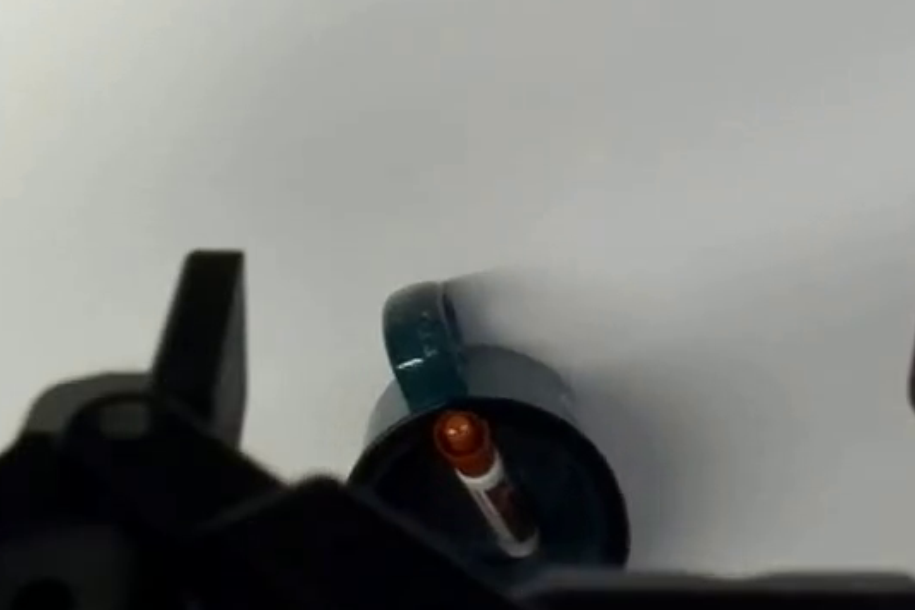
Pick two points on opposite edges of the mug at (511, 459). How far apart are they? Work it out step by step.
True span ≈ 9.9 cm
Opposite edges: (393, 382), (627, 534)
Span in the image = sqrt((627 - 393)^2 + (534 - 382)^2) = 279 px
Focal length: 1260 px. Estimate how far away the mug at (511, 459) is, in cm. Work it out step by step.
Depth = focal length * true span / span in the image = 1260 * 9.9 / 279 = 44.7 cm
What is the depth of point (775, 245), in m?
0.52
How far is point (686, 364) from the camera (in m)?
0.53
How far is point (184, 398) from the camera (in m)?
0.12
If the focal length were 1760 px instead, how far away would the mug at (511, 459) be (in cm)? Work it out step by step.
Depth = focal length * true span / span in the image = 1760 * 9.9 / 279 = 62.5 cm
